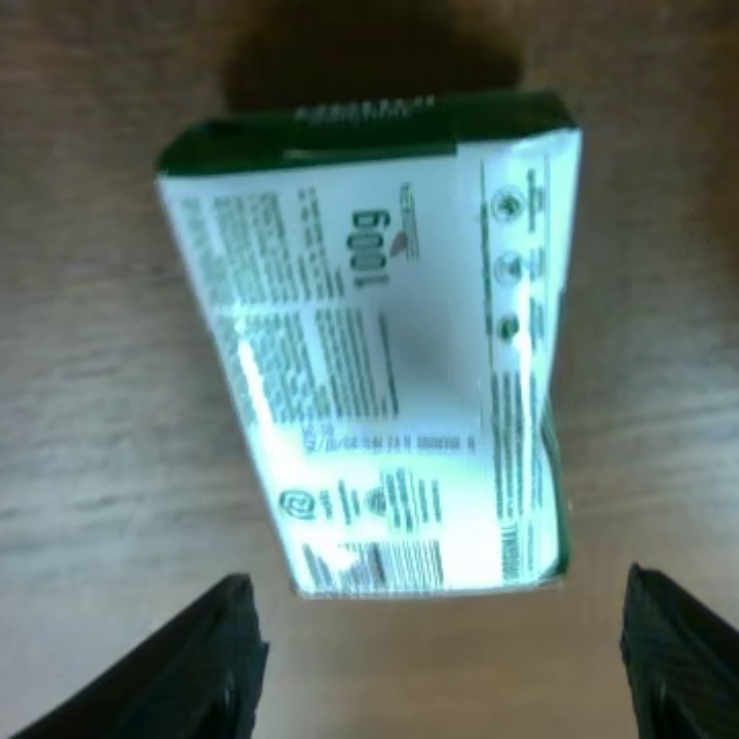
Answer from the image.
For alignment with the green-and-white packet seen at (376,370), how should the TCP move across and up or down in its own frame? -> left: 1.0 cm, then up: 2.9 cm
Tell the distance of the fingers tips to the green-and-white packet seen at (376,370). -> approximately 3.5 cm
